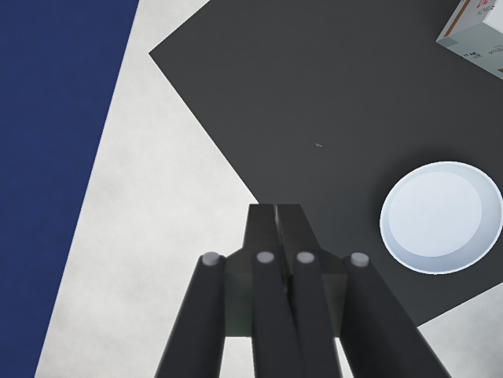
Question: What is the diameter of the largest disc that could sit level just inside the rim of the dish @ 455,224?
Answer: Roughly 8.4 centimeters.

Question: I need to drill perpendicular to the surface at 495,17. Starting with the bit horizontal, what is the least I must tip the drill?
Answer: Roughly 90°.

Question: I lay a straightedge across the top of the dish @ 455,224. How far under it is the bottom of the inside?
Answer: Roughly 1.1 centimeters.

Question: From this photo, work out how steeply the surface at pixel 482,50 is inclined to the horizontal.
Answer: Roughly 90°.

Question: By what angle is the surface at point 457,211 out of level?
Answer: Roughly 0°.

